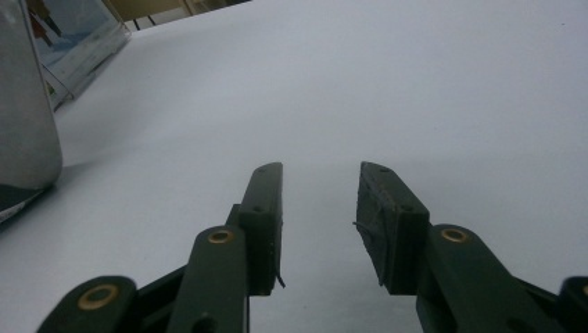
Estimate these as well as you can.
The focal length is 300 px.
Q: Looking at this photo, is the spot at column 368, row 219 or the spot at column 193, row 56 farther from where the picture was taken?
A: The spot at column 193, row 56.
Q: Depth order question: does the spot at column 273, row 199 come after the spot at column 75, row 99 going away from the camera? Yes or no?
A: no
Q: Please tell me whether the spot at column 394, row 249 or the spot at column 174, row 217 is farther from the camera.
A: The spot at column 174, row 217 is further away.
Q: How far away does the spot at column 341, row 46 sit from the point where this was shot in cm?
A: Maybe 25.1cm.
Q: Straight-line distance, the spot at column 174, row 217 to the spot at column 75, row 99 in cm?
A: Around 25.8cm, point to point.
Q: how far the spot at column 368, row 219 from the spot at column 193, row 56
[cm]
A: Just about 30.0cm.
